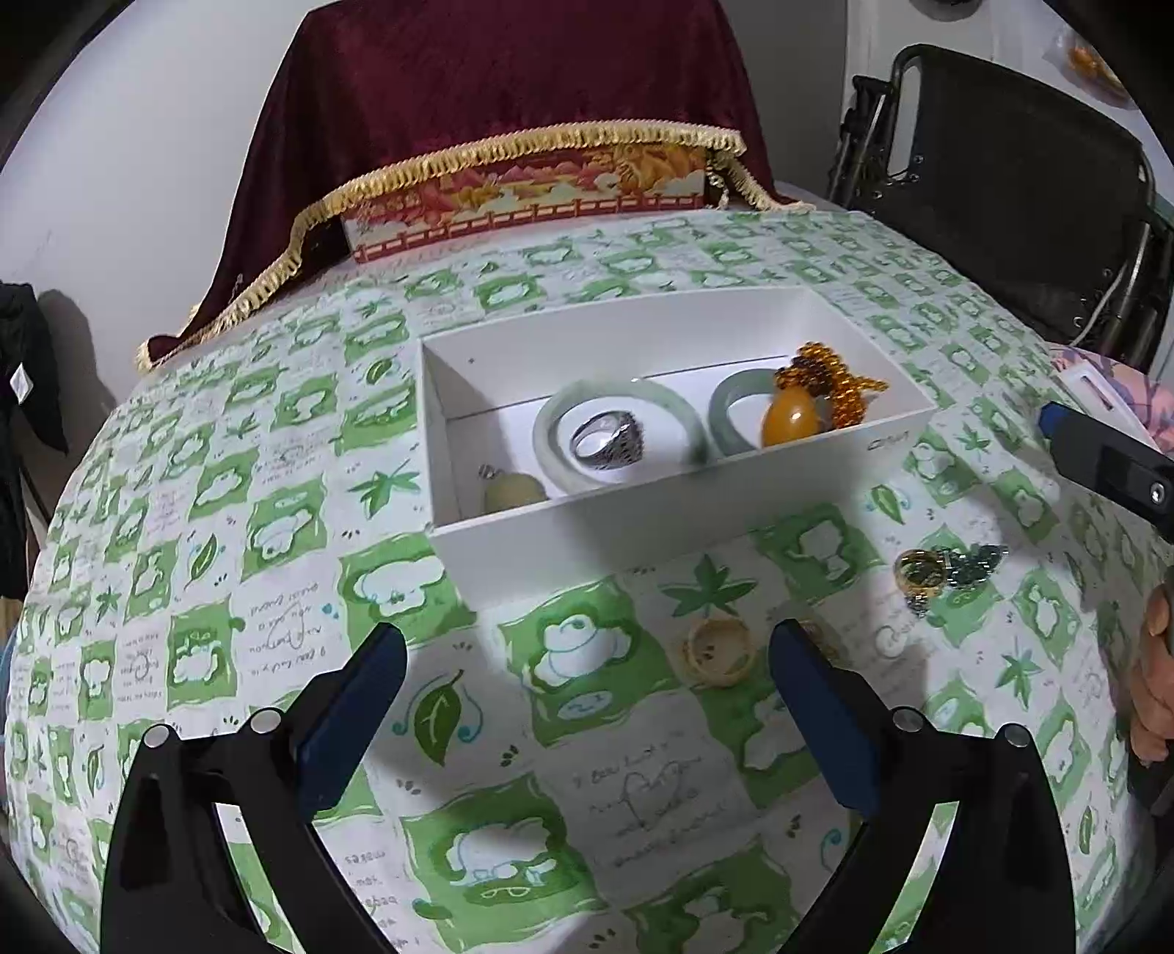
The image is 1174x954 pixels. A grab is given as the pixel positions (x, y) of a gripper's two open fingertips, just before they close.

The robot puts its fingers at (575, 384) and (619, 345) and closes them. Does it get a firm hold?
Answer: No

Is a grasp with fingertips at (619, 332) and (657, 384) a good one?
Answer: Yes

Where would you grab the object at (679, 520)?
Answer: [[442, 678], [569, 491]]

